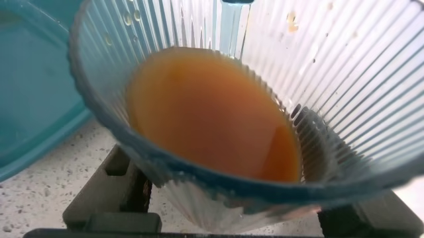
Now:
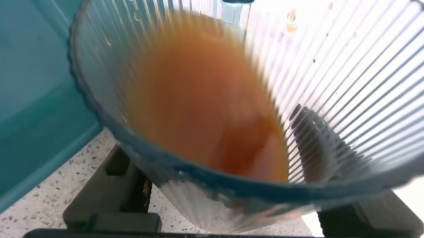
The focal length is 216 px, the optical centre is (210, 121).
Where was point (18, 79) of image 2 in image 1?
[63, 95]
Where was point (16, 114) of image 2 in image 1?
[64, 118]
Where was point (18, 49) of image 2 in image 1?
[61, 76]
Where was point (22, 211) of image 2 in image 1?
[78, 187]
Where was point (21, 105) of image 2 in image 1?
[66, 111]
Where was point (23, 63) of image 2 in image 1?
[64, 84]
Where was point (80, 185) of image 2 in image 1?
hidden
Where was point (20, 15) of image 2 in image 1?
[59, 54]
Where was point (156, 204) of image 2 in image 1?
hidden
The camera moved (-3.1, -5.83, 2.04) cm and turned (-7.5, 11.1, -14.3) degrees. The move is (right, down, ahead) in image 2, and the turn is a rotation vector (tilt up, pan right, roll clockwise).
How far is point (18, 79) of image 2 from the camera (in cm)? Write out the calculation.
Same point in image 1: (63, 95)
Lens distortion: small
Corrected for the turn = (63, 95) rotated by (7.5, -11.1, 14.3) degrees = (2, 9)
Shift in y = 9 - 79 = -70 px
Pixels from centre = 9 - 121 = -112 px
Depth = (focal length * move down - pixels from centre * move ahead) / shift = (216 * (-5.83) - (-112) * 2.04) / (-70) = (-1259.28 - (-228.48)) / (-70) = -1030.8 / (-70) = 14.7 cm
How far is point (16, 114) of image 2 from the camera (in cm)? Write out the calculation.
Same point in image 1: (64, 118)
Lens distortion: small
Corrected for the turn = (64, 118) rotated by (7.5, -11.1, 14.3) degrees = (-1, 37)
Shift in y = 37 - 114 = -77 px
Pixels from centre = 37 - 121 = -84 px
Depth = (focal length * move down - pixels from centre * move ahead) / shift = (216 * (-5.83) - (-84) * 2.04) / (-77) = (-1259.28 - (-171.36)) / (-77) = -1087.92 / (-77) = 14.1 cm
